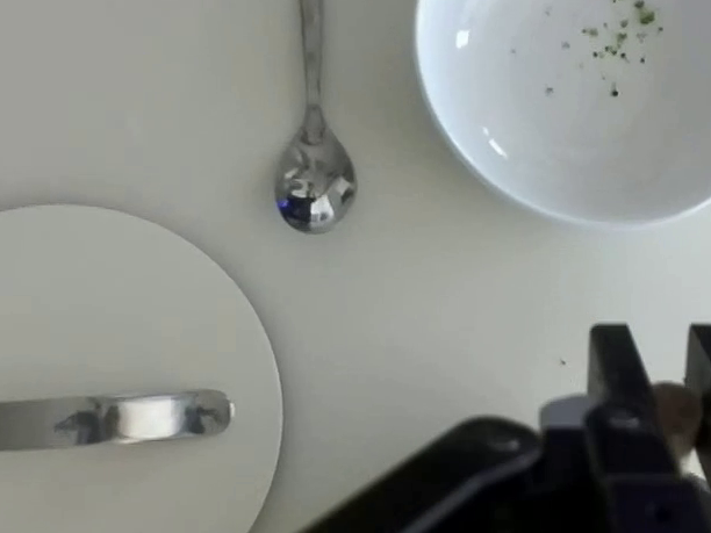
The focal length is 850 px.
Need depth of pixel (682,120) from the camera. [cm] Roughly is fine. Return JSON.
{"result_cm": 42}

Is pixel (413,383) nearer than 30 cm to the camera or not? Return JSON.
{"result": false}

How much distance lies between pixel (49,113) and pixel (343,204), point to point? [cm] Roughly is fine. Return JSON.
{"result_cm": 15}

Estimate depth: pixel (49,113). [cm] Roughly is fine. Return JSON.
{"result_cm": 45}

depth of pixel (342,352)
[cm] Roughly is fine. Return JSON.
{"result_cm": 43}

